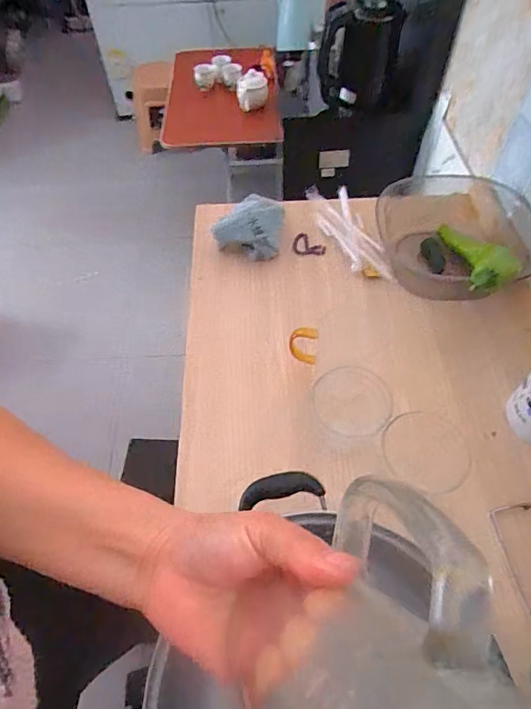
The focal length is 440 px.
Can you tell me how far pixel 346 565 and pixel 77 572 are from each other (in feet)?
0.471

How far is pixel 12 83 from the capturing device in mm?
2142

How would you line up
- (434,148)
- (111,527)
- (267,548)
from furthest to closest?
(434,148), (111,527), (267,548)

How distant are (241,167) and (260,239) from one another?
155.2cm

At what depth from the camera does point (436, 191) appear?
2.518 ft

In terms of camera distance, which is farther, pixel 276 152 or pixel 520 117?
pixel 276 152

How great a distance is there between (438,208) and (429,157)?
0.320 metres

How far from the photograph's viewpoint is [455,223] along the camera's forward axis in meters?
0.788

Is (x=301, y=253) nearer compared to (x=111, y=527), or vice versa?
(x=111, y=527)

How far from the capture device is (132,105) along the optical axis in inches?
87.21

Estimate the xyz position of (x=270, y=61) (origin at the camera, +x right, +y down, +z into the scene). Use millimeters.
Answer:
(17, -1095, 1666)

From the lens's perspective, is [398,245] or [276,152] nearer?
[398,245]

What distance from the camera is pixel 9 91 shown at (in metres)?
2.112

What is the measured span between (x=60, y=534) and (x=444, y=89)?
110.2cm

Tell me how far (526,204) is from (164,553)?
69.1cm

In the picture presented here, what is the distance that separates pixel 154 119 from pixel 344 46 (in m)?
1.415

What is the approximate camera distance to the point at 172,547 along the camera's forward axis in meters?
0.218

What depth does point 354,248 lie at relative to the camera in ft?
2.268

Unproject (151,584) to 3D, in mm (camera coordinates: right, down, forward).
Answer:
(-56, 112, 217)

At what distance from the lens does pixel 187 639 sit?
0.211 meters

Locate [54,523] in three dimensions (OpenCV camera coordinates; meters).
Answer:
(-0.110, 0.088, 0.233)

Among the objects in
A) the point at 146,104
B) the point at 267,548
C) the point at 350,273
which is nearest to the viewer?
the point at 267,548

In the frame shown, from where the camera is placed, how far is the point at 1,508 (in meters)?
0.235
